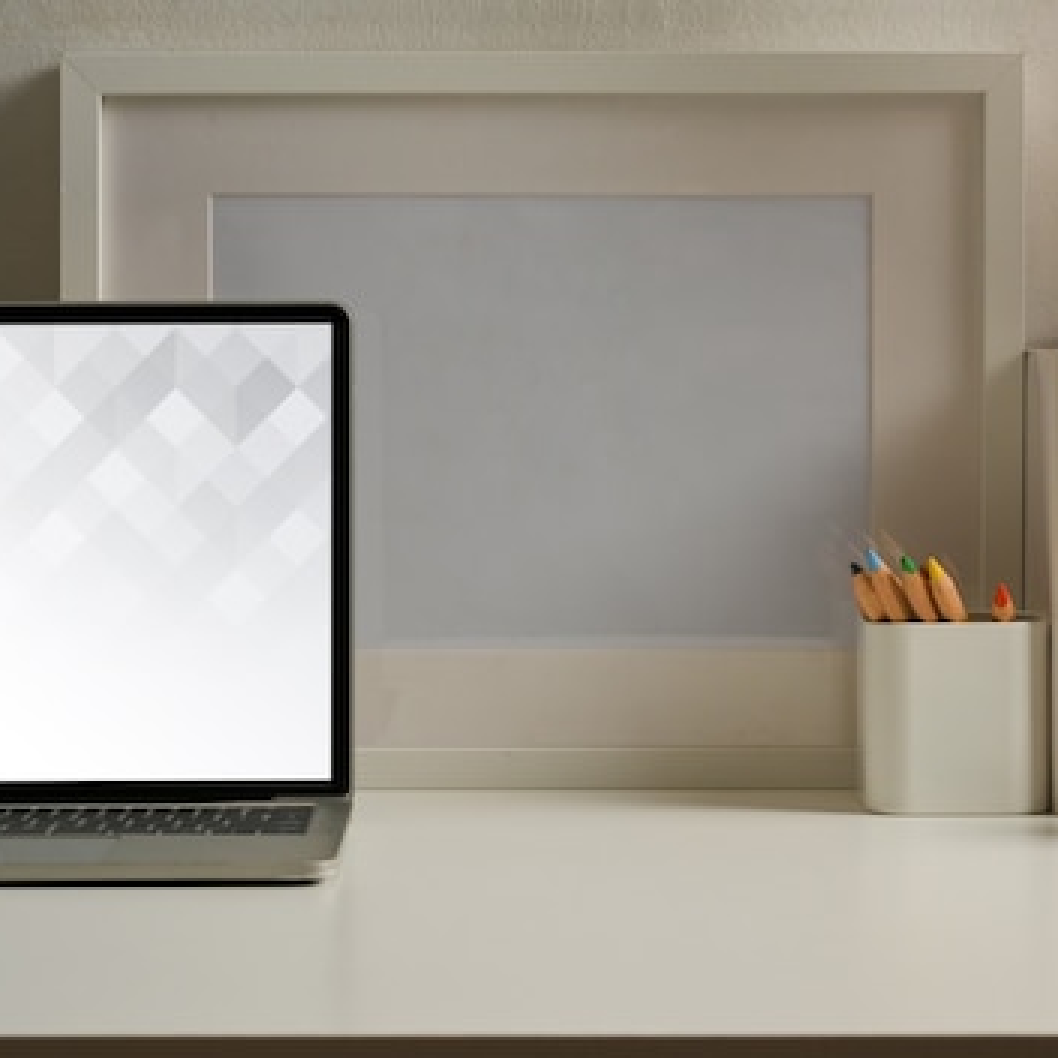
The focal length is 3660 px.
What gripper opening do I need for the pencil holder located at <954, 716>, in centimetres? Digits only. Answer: 8.4
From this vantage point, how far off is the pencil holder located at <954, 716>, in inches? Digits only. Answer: 64.5
